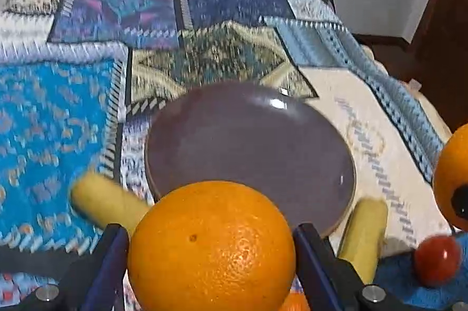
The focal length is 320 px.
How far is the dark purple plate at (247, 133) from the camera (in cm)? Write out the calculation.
Physical span ≈ 19.7 cm
Edges: (149, 129), (355, 174)
Apparent span = √((355 - 149)² + (174 - 129)²) = 211 px
Depth = focal length · physical span / apparent span = 320 · 19.7 / 211 = 29.9 cm
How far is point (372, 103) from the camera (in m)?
0.398
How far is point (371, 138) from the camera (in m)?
0.351
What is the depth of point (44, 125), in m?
0.294
